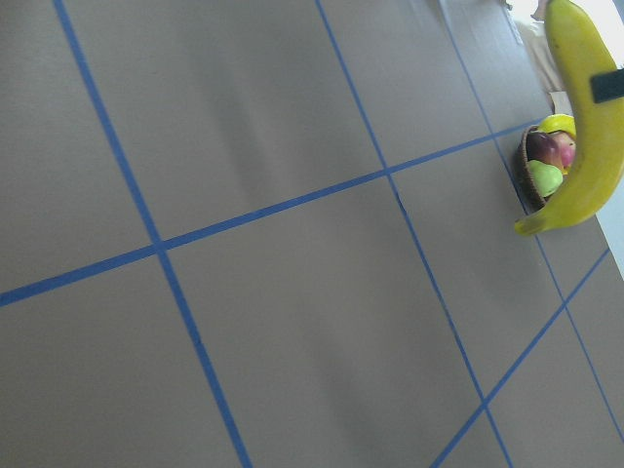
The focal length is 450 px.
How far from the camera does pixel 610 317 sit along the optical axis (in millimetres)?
1122

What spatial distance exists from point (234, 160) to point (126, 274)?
188 millimetres

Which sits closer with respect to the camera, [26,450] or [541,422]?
[26,450]

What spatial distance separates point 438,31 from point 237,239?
71.2 cm

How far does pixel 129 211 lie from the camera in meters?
0.443

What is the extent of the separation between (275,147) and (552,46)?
32.8cm

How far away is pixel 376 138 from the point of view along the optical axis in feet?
2.364

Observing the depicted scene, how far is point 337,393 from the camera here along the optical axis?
1.771 feet

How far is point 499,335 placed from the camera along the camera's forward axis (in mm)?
788

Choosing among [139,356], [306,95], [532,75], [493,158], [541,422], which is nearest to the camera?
[139,356]

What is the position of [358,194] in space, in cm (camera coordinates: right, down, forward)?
(6.7, -6.0, 65.9)

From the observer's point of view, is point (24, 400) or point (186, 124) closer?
point (24, 400)

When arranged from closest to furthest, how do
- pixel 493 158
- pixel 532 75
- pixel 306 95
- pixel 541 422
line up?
pixel 306 95 → pixel 541 422 → pixel 493 158 → pixel 532 75

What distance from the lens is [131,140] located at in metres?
0.464

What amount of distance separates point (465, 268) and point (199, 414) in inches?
20.52

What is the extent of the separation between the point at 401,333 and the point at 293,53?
0.429 metres

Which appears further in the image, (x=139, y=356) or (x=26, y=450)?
(x=139, y=356)

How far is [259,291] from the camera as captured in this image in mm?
511

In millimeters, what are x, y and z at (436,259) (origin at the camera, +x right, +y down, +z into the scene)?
(201, 39, 734)

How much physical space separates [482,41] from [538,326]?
67.0 cm

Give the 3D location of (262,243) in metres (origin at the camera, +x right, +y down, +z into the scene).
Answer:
(-0.058, 0.009, 0.530)

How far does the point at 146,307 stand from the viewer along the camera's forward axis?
1.405 ft

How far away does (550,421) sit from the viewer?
2.684ft
